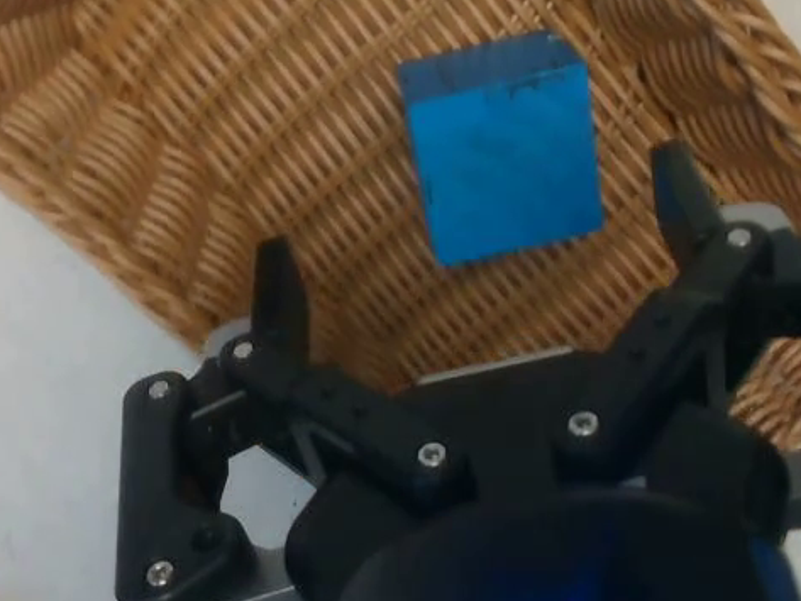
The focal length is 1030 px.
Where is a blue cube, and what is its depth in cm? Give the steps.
Pixel: (500, 146)
Endpoints: (417, 165), (594, 127)
Size in pixels = sqrt((594 - 417)**2 + (165 - 127)**2) = 181 px
Real size ~ 4.9 cm
Depth = focal length * real size / size in pixels = 1030 * 4.9 / 181 = 27.9 cm
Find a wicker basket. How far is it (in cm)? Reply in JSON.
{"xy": [73, 139], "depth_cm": 31.2}
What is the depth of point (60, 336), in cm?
39.7
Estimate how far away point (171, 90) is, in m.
0.335
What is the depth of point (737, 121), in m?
0.312
